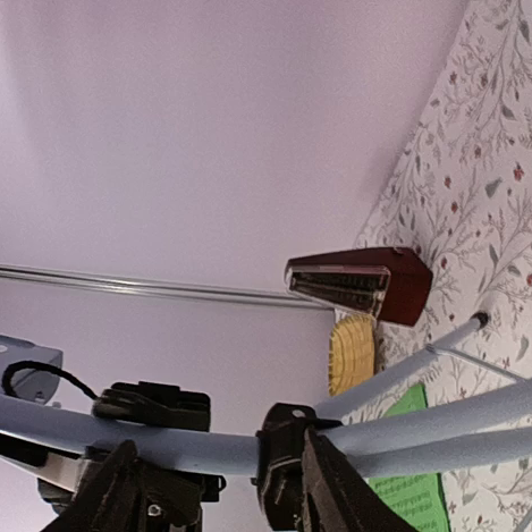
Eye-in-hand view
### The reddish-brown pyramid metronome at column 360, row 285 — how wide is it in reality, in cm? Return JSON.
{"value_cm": 8.6}

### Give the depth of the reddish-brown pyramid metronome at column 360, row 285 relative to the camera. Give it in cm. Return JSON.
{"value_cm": 48.8}

